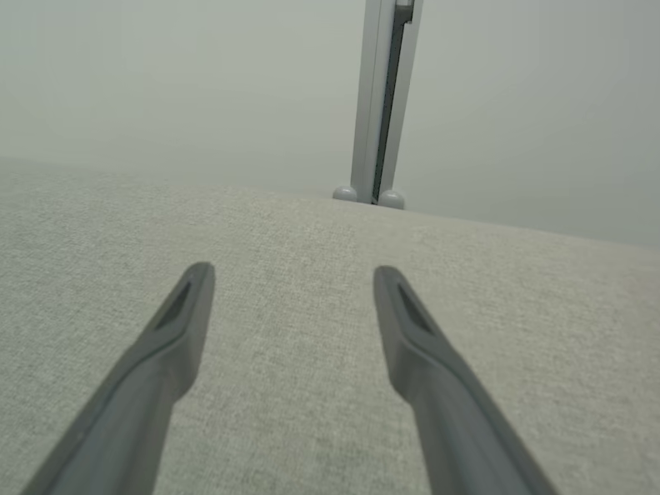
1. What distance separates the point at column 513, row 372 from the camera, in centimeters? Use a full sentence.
Along the camera's viewing axis, the point at column 513, row 372 is 18.1 centimeters out.
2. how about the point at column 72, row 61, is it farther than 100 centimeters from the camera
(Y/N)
N
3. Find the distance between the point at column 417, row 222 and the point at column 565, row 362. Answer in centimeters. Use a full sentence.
The real-world distance between the point at column 417, row 222 and the point at column 565, row 362 is approximately 14.7 centimeters.
